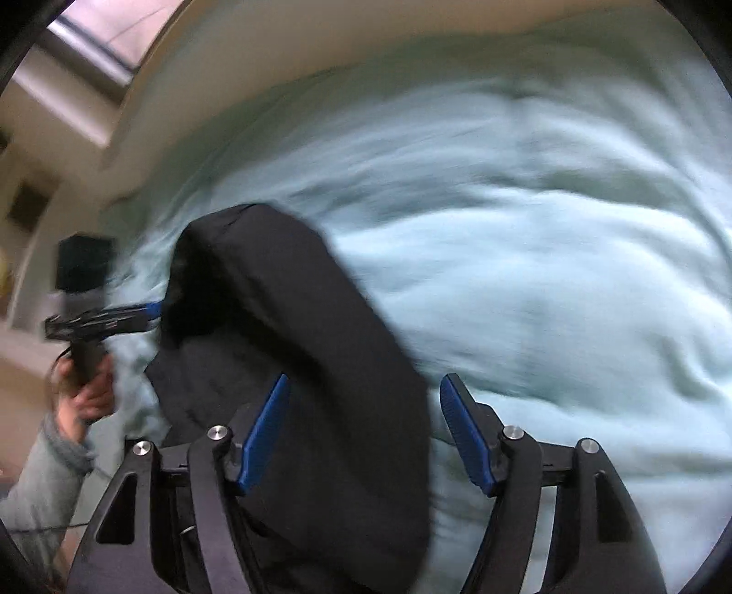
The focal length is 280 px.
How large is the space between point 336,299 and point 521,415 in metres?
0.109

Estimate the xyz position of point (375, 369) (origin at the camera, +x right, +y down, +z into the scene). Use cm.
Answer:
(0.5, 3.2, 13.8)

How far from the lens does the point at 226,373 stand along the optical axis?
0.180m

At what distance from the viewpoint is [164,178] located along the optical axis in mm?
412

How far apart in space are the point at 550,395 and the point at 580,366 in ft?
0.056

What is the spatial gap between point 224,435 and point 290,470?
88 millimetres

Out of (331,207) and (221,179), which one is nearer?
(331,207)

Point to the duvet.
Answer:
(549, 255)

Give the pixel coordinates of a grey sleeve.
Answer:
[41,462]

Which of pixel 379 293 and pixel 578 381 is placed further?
pixel 379 293

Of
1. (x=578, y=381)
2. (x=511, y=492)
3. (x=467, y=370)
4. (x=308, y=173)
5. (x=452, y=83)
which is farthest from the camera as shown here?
(x=308, y=173)

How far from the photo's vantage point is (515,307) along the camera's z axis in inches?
4.20

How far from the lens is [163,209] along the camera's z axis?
38.7 cm

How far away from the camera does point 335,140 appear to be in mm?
189

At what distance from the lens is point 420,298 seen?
0.132 metres

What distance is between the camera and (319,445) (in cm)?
14.0

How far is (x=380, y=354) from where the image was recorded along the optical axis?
0.465 ft

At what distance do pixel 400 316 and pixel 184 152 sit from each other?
1.616 feet

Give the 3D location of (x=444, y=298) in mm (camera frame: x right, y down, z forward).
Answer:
(36, -4, 125)
